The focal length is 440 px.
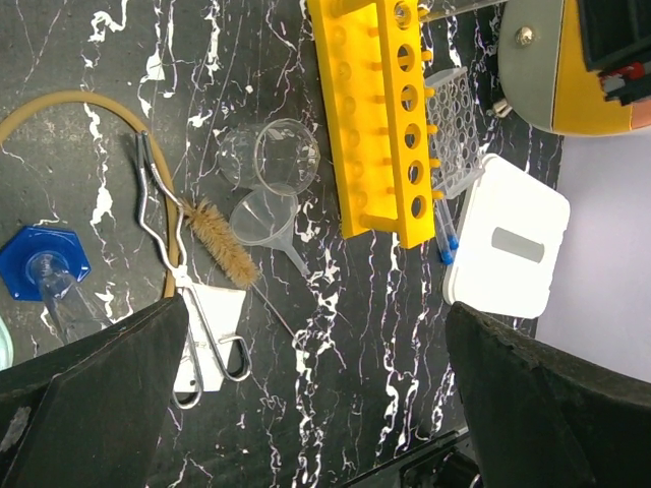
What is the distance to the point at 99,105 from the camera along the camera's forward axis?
30.7cm

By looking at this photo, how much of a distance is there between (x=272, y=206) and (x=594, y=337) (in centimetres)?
64.8

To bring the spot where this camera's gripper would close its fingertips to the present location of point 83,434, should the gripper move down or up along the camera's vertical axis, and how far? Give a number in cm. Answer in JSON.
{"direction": "down", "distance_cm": 1.7}

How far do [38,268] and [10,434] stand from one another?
26.2cm

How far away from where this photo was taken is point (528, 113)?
1.771ft

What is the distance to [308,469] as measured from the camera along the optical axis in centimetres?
49.7

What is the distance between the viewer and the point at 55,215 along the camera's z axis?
302mm

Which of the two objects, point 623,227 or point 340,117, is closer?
point 340,117

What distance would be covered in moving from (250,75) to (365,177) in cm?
15.3

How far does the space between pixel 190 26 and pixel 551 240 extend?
2.136ft

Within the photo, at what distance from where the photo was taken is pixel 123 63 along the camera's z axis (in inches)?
12.33

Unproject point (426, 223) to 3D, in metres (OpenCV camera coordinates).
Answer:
(0.094, -0.019, 0.412)

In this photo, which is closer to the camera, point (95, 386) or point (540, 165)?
point (95, 386)

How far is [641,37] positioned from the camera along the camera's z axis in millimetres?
211

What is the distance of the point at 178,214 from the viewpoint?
346 millimetres

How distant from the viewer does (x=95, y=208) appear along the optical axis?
31.7 cm

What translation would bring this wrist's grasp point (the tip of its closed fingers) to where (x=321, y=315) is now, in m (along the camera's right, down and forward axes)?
(0.001, 0.058, 0.322)

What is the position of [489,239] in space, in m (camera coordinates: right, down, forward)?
(0.232, -0.006, 0.624)

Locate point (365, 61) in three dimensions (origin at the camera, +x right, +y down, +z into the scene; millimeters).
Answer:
(39, -178, 431)

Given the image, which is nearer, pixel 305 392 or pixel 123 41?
pixel 123 41

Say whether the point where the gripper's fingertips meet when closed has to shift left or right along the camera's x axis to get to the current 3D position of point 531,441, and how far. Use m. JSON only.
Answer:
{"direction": "right", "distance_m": 0.044}

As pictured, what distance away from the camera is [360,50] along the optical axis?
423 mm

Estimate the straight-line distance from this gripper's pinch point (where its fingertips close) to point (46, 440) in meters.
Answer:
0.090

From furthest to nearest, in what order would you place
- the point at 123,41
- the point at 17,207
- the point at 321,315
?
the point at 321,315
the point at 123,41
the point at 17,207

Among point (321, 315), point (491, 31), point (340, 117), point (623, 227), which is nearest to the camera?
point (340, 117)

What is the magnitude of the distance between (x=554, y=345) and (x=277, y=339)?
0.604 meters

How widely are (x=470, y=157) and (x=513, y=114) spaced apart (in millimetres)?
126
